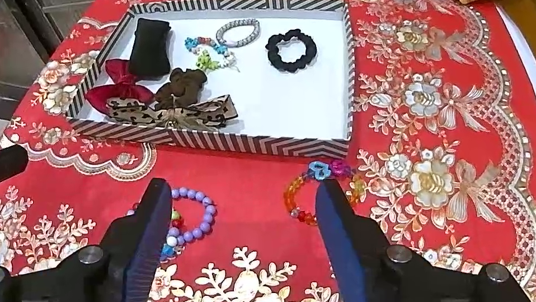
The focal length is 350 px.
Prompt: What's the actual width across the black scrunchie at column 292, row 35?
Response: 63 millimeters

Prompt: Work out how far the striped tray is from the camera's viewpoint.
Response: 384 millimeters

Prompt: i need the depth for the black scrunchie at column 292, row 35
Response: 444 millimeters

